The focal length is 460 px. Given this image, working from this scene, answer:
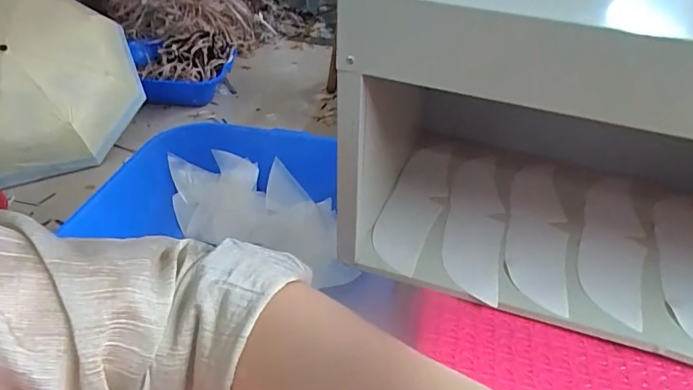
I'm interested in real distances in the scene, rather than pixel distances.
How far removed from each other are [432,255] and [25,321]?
0.37 meters

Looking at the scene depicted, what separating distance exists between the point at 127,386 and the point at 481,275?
1.146 ft

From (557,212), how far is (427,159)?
7.11 inches

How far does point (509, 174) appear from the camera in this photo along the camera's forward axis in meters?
0.61

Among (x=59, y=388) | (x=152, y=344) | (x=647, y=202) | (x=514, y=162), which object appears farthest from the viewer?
(x=514, y=162)

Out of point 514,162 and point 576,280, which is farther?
point 514,162

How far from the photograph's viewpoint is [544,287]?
1.468 ft

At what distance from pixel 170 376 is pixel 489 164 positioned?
0.51 m

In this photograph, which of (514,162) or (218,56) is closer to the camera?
(514,162)

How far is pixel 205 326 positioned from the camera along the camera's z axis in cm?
19.9

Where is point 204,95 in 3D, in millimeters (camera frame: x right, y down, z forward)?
(-813, -570, 2628)

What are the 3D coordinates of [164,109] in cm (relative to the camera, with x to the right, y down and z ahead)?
(-99.5, -46.6, 250.8)

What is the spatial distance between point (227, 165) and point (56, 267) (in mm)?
834

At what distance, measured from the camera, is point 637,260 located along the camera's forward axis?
478 millimetres

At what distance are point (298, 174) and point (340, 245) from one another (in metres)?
0.57

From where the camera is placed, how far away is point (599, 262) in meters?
0.47

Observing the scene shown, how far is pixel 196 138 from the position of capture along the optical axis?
97.6cm

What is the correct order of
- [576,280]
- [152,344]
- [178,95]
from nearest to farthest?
1. [152,344]
2. [576,280]
3. [178,95]

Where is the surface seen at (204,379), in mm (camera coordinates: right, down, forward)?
(-60, 78, 194)

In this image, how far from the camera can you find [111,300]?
0.605ft

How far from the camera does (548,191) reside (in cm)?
57.1

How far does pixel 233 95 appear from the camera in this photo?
2.64 m

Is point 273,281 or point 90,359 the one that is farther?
point 273,281
